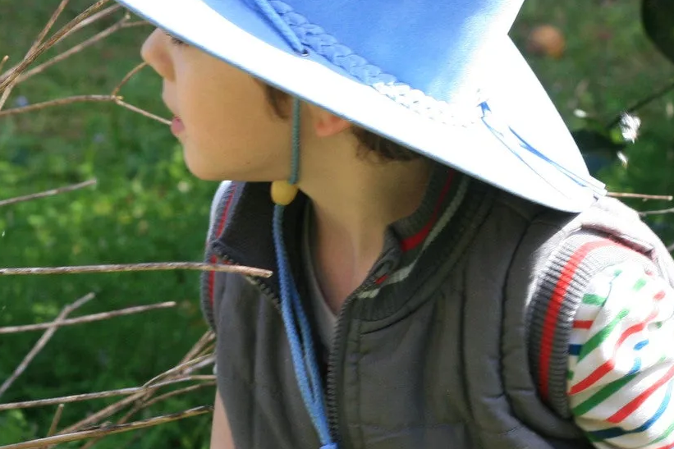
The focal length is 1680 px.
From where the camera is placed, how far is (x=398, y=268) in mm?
1447

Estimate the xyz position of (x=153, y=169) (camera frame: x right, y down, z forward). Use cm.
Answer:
(-45, -13, 414)

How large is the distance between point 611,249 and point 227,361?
0.43 metres

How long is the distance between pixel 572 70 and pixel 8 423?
2.54m

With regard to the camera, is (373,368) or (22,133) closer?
(373,368)

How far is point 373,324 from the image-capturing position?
146 centimetres

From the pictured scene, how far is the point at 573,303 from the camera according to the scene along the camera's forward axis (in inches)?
53.6

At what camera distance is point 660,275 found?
1.44 metres

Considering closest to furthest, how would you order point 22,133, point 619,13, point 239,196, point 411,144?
point 411,144, point 239,196, point 22,133, point 619,13

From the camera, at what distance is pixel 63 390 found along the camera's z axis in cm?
316

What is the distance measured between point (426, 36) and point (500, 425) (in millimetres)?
328

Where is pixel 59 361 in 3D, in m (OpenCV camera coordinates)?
(-0.52, 0.26, 3.17)

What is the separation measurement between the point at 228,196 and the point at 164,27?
15.4 inches

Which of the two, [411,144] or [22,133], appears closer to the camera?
[411,144]

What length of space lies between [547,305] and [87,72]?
3.85m

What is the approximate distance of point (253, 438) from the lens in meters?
1.62

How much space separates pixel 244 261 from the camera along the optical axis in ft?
5.25

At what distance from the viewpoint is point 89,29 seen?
5440 mm

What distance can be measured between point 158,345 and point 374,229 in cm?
175

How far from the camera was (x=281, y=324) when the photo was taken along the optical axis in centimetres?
160

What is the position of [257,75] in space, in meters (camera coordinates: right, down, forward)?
(-0.06, -0.11, 1.27)

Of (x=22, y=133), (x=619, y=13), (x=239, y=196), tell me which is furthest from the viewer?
(x=619, y=13)

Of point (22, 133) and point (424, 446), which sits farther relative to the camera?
point (22, 133)
